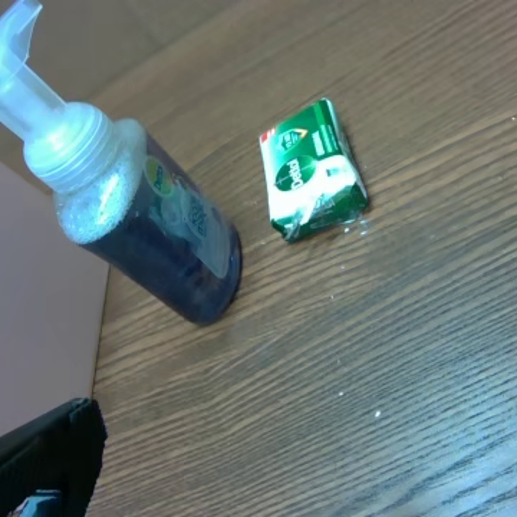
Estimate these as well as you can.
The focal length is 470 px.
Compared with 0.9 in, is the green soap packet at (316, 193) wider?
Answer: yes
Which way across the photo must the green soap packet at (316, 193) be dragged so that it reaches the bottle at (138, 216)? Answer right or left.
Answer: left
